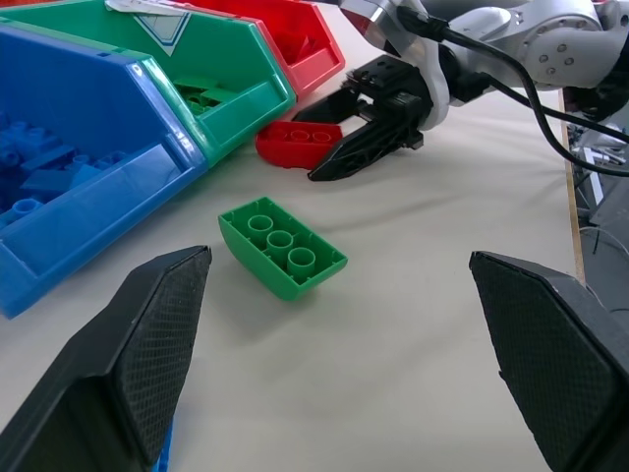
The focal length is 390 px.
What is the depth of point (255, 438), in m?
0.140
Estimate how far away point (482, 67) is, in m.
0.280
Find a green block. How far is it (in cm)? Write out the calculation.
Pixel: (285, 255)
Endpoints: (253, 272), (300, 222)
Size in the image = sqrt((300 - 253)^2 + (272 - 222)^2) = 69 px
Real size ≈ 3.4 cm
Depth = focal length * real size / size in the image = 390 * 3.4 / 69 = 19.2 cm
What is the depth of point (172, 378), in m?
0.075
